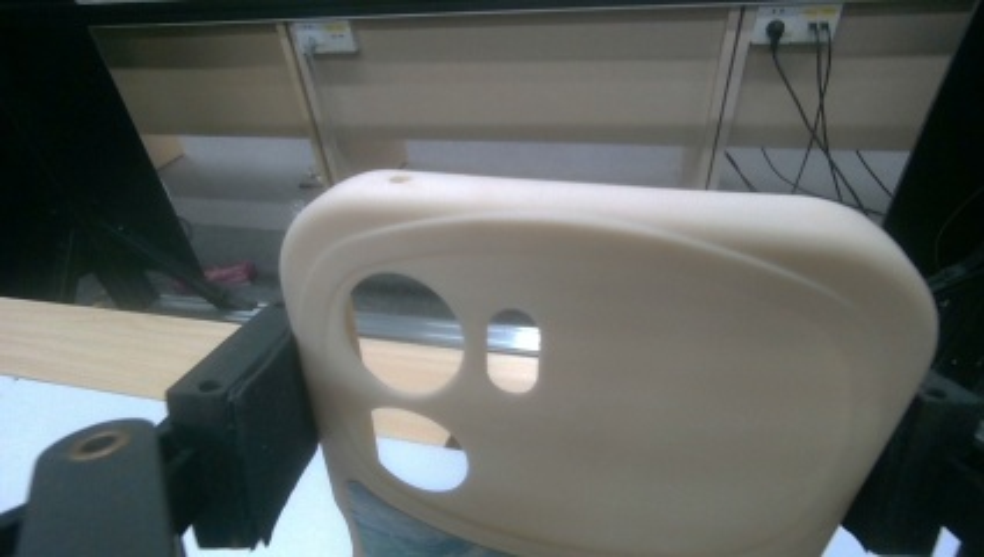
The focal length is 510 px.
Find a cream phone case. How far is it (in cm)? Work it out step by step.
Position in the image: (627, 372)
Endpoints: (301, 352), (913, 392)
Apparent span = √((913 − 301)² + (392 − 352)²) = 613 px
True span ≈ 8.4 cm
Depth = focal length × true span / apparent span = 510 × 8.4 / 613 = 7.0 cm
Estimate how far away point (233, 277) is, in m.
1.599
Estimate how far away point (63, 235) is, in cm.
126.6
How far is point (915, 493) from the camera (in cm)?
6.7
